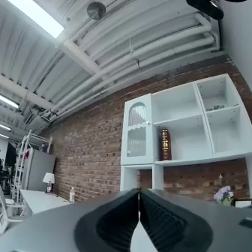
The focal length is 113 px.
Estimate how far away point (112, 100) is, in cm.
182.6
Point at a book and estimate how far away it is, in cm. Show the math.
Location: (164, 144)
Edges: (166, 128), (166, 160)
Apparent size = 160 − 128 = 32 px
Actual size ≈ 25.8 cm
Distance = focal length × actual size / apparent size = 113 × 25.8 / 32 = 91.1 cm
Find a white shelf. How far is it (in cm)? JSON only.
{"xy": [193, 160], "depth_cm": 68.1}
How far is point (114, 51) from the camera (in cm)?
154.0
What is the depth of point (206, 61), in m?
1.21
